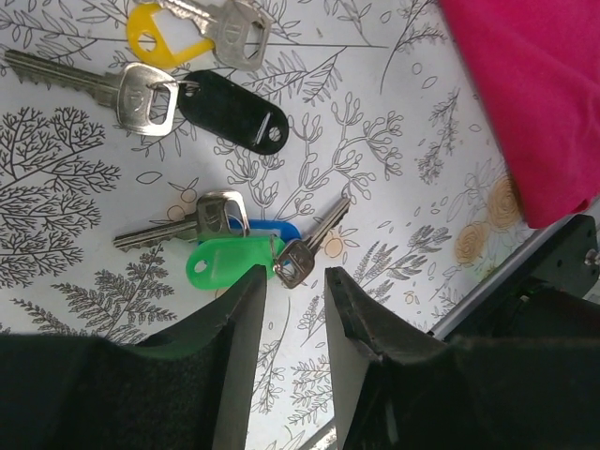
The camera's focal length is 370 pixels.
Should the robot move its gripper left or right to line up with the red cloth at 530,52? Format: JSON

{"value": "right"}

which object is farther from the fingertips, the small key at 298,252 or the black key at 219,107? just the name please. Format: JSON

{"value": "black key"}

in the photo, does the small key at 298,252 have to go down or up to get to the red cloth at 530,52? Format: JSON

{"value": "up"}

